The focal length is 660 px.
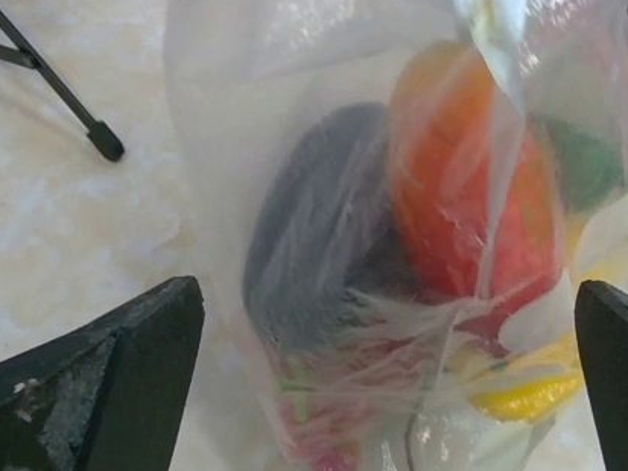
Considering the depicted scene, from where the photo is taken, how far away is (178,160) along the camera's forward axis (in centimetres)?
38.9

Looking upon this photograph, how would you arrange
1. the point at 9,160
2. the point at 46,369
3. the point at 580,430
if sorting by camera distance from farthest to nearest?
the point at 9,160 → the point at 580,430 → the point at 46,369

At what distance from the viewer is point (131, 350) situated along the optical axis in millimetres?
118

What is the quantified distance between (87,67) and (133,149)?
0.073 m

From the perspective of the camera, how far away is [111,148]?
1.217ft

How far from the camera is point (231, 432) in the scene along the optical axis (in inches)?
11.99

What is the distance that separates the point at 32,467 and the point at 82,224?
0.924 ft

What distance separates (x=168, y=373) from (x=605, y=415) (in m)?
0.086

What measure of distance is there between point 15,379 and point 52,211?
0.278m

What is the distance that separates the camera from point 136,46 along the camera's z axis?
437 millimetres

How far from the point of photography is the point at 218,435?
0.303 m

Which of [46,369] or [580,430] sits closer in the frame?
[46,369]

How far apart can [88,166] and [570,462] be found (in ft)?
0.984

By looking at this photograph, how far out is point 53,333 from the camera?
31.8cm

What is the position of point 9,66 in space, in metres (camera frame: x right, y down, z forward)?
(-0.180, -0.101, 0.407)

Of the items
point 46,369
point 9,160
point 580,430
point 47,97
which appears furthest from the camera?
point 47,97

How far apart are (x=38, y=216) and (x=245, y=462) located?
0.165 m

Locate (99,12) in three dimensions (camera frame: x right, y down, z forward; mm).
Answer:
(-142, -149, 450)

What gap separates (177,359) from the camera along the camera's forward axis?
0.142 meters

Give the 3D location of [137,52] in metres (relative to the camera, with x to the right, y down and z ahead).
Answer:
(-0.113, -0.119, 0.434)

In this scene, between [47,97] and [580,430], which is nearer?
[580,430]

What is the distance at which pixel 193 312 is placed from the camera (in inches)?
6.03
